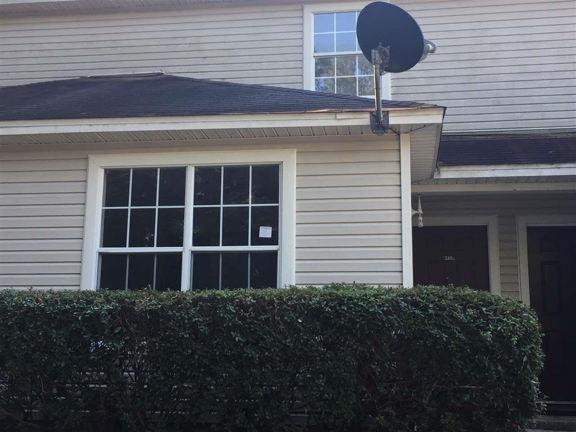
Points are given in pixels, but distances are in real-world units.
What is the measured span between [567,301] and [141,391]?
5536 millimetres

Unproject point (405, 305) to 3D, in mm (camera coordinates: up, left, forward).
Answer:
(-690, -905, 4242)

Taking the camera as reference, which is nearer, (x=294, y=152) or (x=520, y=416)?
(x=520, y=416)

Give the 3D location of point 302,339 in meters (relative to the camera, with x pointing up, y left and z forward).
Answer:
(-0.95, -0.11, 4.24)

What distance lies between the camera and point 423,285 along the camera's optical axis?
7.50 metres

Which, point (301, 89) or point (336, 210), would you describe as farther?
point (301, 89)

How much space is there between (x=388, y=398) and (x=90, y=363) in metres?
2.38

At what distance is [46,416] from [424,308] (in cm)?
321

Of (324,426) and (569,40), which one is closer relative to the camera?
(324,426)

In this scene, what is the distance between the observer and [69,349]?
4.40 m

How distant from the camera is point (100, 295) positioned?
4.56m

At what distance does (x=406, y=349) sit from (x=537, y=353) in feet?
3.17

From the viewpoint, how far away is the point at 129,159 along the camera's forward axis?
227 inches

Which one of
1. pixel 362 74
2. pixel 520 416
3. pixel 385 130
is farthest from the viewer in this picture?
pixel 362 74

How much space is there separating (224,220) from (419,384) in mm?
2482

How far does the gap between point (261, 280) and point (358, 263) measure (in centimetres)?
97

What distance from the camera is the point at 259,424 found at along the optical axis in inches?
169

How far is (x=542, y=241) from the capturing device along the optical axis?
733cm

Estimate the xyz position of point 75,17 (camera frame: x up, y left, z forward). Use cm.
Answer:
(310, 332, 862)

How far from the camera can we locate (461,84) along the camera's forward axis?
312 inches

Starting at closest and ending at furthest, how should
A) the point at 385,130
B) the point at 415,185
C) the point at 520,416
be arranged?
the point at 520,416
the point at 385,130
the point at 415,185

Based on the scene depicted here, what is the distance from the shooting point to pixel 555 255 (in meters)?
7.32

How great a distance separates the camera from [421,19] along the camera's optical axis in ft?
26.6
